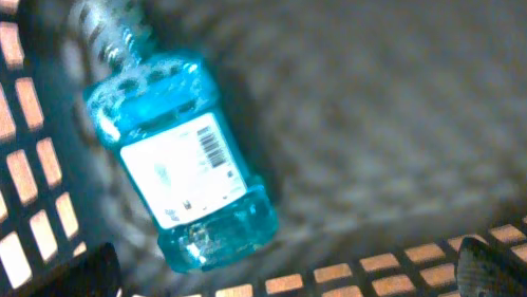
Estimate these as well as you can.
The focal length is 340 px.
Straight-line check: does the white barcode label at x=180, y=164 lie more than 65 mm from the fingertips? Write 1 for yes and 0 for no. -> 1
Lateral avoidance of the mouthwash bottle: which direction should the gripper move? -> right
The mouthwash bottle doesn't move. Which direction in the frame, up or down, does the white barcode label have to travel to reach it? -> up
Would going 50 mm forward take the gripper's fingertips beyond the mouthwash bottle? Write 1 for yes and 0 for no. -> 0
